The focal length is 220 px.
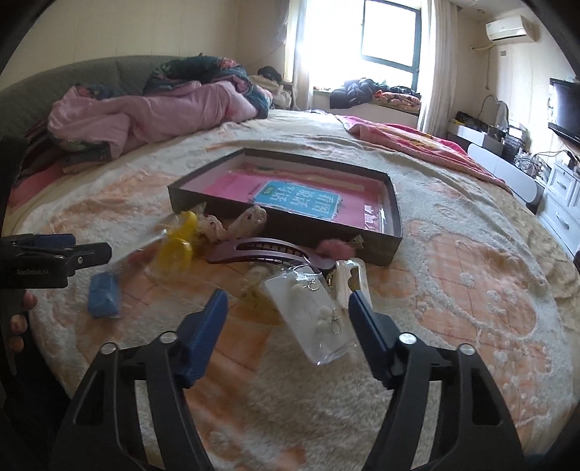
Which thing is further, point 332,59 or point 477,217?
point 332,59

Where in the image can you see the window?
(390, 34)

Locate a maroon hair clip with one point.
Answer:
[261, 249]

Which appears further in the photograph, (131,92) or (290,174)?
(131,92)

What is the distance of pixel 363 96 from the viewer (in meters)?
2.240

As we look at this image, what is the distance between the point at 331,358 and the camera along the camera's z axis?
0.393ft

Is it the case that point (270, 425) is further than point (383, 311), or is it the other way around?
point (383, 311)

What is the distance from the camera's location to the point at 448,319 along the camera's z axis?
15.9 centimetres

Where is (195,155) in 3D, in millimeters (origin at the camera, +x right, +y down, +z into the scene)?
(-254, -227, 549)

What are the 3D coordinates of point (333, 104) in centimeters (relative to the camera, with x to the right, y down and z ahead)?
(57.5, -168.1, 239.9)

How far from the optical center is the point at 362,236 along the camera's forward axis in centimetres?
21.7

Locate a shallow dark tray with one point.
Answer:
[393,202]

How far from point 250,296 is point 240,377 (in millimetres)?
67

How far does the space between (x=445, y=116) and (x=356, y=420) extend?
3167 millimetres

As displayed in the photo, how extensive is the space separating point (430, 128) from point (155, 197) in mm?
2951

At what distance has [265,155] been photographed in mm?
441

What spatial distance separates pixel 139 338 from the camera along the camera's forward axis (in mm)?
134

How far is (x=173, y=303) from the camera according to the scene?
0.539ft

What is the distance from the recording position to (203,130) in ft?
2.740

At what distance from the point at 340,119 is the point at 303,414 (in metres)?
1.574
